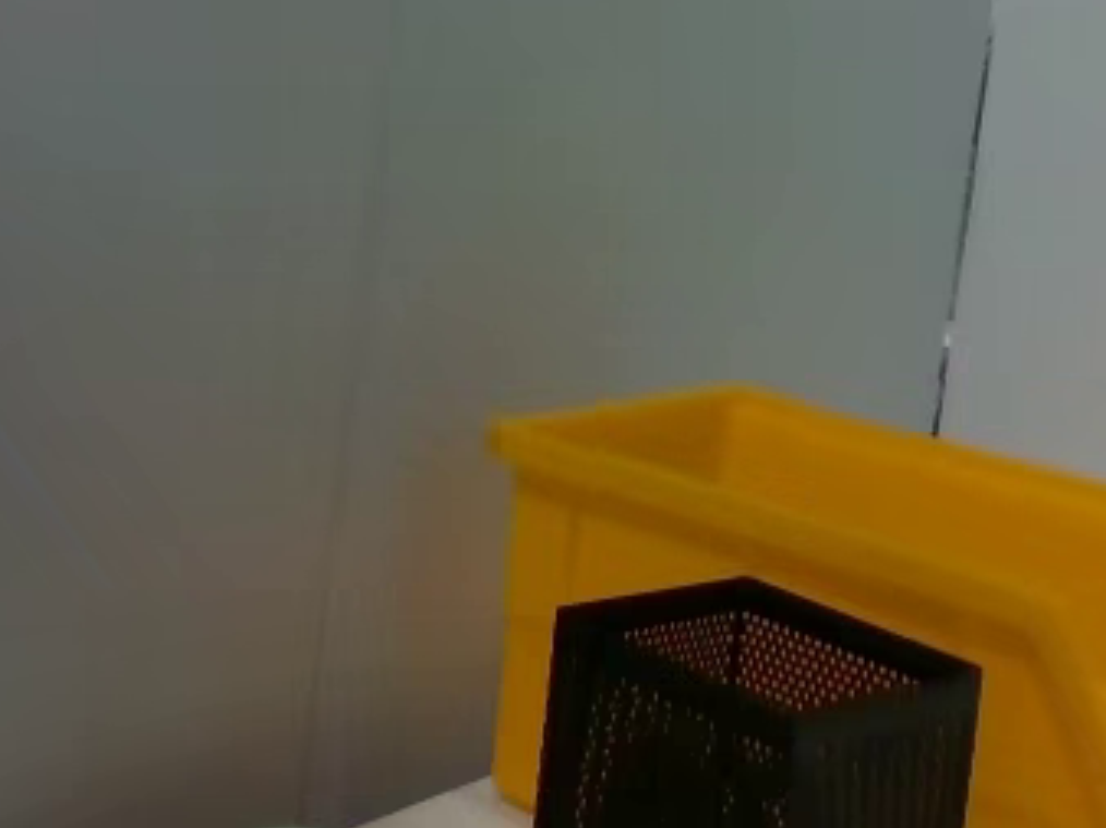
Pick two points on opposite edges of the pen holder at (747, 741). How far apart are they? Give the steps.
True size ≈ 9.6 cm
Edge pixels: (546, 726), (972, 768)
Size in pixels = sqrt((972 - 546)^2 + (768 - 726)^2) = 428 px
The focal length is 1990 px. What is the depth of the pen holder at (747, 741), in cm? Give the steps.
Depth = focal length * true size / size in pixels = 1990 * 9.6 / 428 = 44.6 cm
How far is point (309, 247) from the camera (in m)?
0.60
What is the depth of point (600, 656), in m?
0.46
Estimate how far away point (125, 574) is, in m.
0.57
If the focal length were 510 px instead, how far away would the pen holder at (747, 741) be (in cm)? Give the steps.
Depth = focal length * true size / size in pixels = 510 * 9.6 / 428 = 11.4 cm
